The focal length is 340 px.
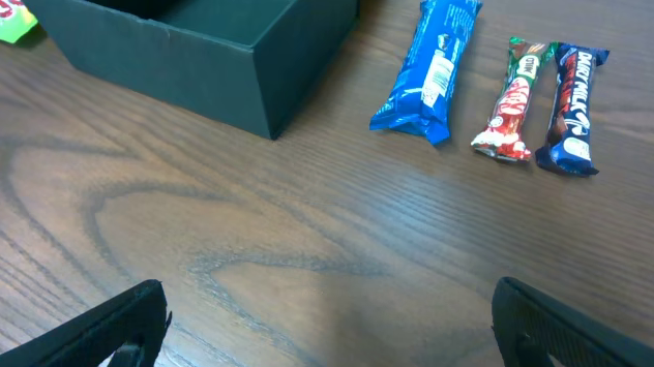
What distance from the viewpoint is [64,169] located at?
239 millimetres

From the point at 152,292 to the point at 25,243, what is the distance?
18.7 cm

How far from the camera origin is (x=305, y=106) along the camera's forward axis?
270 mm

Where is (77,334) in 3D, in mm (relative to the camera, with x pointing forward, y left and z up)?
(65, 49, -30)

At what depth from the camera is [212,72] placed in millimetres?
222

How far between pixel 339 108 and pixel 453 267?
0.146 metres

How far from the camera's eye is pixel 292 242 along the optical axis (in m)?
0.208

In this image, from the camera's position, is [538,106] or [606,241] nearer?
[606,241]

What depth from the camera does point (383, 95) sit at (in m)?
0.277

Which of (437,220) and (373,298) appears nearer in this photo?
(373,298)

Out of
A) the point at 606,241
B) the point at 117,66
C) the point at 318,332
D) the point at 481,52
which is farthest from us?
the point at 481,52

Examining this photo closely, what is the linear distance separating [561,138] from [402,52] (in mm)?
153

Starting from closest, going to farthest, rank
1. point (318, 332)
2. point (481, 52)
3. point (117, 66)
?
point (318, 332) → point (117, 66) → point (481, 52)

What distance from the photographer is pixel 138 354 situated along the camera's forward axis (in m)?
0.084

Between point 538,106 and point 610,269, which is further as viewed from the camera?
point 538,106

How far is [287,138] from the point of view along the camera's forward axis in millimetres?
253

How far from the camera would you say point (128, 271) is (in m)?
0.199

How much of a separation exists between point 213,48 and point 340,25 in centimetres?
14.6

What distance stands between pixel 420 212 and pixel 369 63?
0.151 m

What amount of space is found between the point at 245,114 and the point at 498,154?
17.8cm

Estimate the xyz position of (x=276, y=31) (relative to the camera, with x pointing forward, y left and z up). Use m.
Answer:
(0.214, 0.032, 0.098)

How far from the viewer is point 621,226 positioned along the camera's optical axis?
0.693 ft

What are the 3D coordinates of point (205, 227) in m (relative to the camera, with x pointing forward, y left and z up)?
(0.213, 0.077, -0.028)
